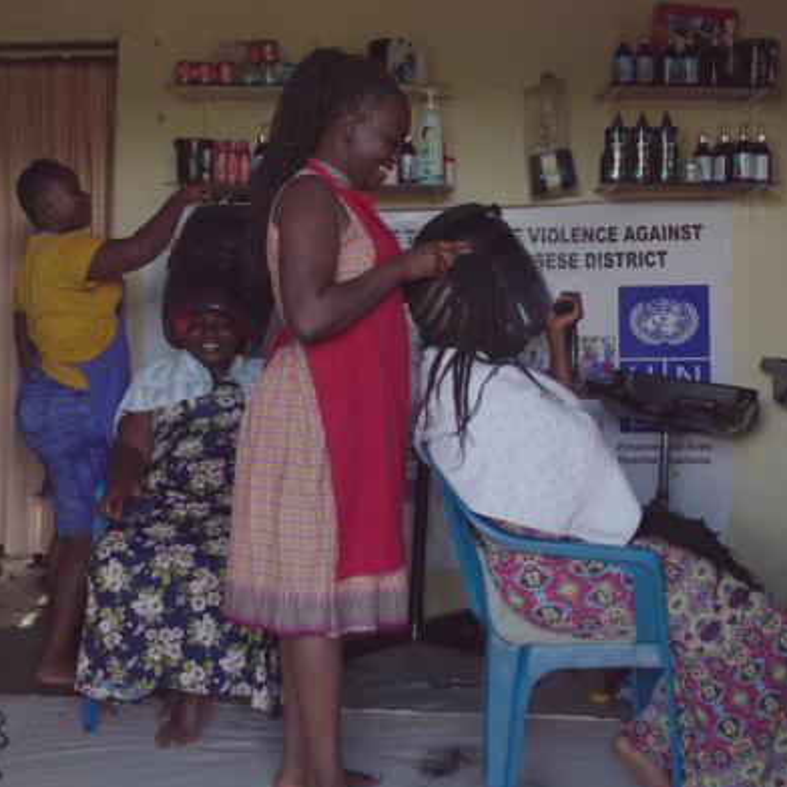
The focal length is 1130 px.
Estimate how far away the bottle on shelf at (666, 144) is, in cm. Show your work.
Edge pixels: (667, 113), (667, 184)
Real size ≈ 24.9 cm
Size in pixels = 184 - 113 = 71 px
Depth = focal length × real size / size in pixels = 1130 × 24.9 / 71 = 396.3 cm
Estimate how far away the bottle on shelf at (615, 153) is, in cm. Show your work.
Edge pixels: (617, 111), (613, 187)
Real size ≈ 26.9 cm
Size in pixels = √((617 - 613)² + (187 - 111)²) = 76 px
Depth = focal length × real size / size in pixels = 1130 × 26.9 / 76 = 400.0 cm
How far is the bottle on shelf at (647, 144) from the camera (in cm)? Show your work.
Edge pixels: (645, 113), (645, 184)
Real size ≈ 24.9 cm
Size in pixels = 184 - 113 = 71 px
Depth = focal length × real size / size in pixels = 1130 × 24.9 / 71 = 396.3 cm
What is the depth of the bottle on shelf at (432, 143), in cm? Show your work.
Edge pixels: (427, 87), (435, 186)
Real size ≈ 35.2 cm
Size in pixels = √((435 - 427)² + (186 - 87)²) = 99 px
Depth = focal length × real size / size in pixels = 1130 × 35.2 / 99 = 401.8 cm
